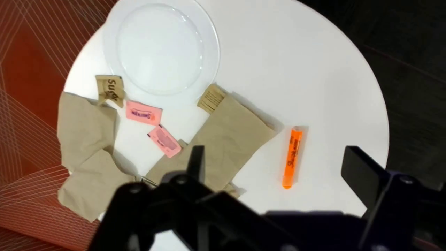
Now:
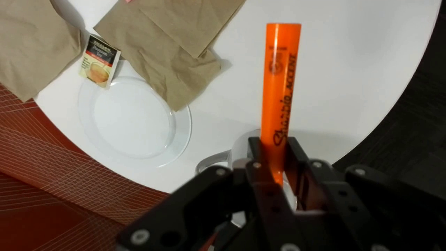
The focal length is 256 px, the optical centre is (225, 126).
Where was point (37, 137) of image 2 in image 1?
hidden
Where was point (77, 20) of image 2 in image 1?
[133, 170]
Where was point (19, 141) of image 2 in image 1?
[60, 215]
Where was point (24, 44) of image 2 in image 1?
[92, 185]
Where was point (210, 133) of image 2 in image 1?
hidden
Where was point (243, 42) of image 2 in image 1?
[253, 177]
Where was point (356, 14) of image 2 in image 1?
[331, 159]
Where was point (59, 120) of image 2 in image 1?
hidden
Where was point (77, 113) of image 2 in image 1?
hidden
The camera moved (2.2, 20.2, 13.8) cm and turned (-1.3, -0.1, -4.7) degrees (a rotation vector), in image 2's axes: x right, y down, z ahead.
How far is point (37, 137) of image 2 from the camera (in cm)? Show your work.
Same point in image 1: hidden, so can't triangulate
Depth by eye ≈ 77.3 cm
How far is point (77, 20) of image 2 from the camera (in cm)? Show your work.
Same point in image 1: (133, 170)
Lens distortion: small
With the camera's turn undone = (133, 170) rotated by (1.3, 0.1, 4.7) degrees = (131, 156)
Shift in y = 156 − 20 = 136 px
Pixels from centre = 156 − 126 = 30 px
Depth = (focal length × move down − pixels from centre × move ahead) ÷ shift = (256 × 20.2 − 30 × 13.8) ÷ 136 = (5171.2 − 414) ÷ 136 = 4757.2 ÷ 136 = 35.0 cm
